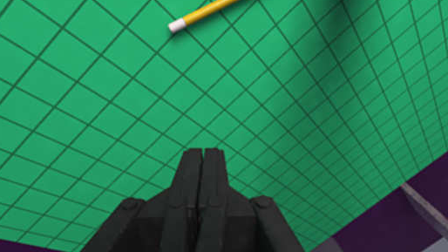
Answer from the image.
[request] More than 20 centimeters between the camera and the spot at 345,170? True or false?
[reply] True.
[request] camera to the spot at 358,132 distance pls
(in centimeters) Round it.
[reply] That's 41 centimeters.
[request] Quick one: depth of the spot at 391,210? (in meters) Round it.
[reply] The depth is 2.39 meters.
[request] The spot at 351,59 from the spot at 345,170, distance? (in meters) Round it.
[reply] Around 0.23 meters, point to point.
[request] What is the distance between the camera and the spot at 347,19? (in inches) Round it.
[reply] Approximately 11 inches.
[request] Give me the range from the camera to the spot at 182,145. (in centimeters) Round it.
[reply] That's 32 centimeters.
